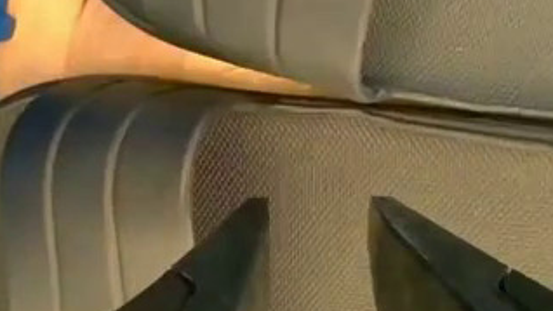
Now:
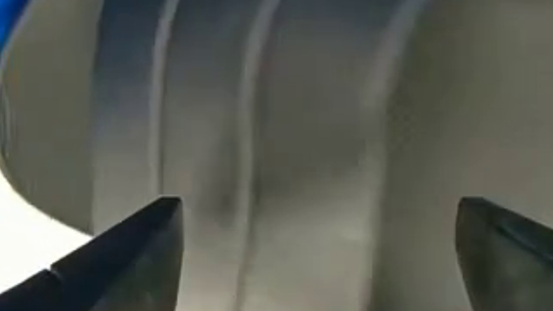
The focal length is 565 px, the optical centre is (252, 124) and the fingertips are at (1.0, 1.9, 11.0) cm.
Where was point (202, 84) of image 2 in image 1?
[81, 214]
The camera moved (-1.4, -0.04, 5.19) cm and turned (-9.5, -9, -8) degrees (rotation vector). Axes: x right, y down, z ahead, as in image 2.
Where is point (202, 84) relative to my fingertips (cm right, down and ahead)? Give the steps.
Match in image 1: (81, 214)
Lens distortion: small
With the camera's turn undone = (81, 214) rotated by (9.5, 9, 8) degrees = (171, 101)
Shift in x = 171 − 202 = -31 px
Pixels from centre = 171 − 252 = -81 px
Depth = (focal length × move right − pixels from centre × move ahead) ÷ shift = (565 × (-1.4) − (-81) × 5.19) ÷ (-31) = (-791 − (-420.39)) ÷ (-31) = -370.61 ÷ (-31) = 12.0 cm
Right of the camera = (x − centre x) × depth ÷ focal length = (202 − 252) × 12.0 ÷ 565 = -1.1 cm
Down from the camera = (y − centre y) × depth ÷ focal length = (84 − 124) × 12.0 ÷ 565 = -0.8 cm
Offset = (right, down, depth) − fingertips = (-1.1, -0.8, 12.0) − (1.0, 1.9, 11.0) = (-2.1, -2.7, 1.0) cm
Is that point where the fingertips would close? no
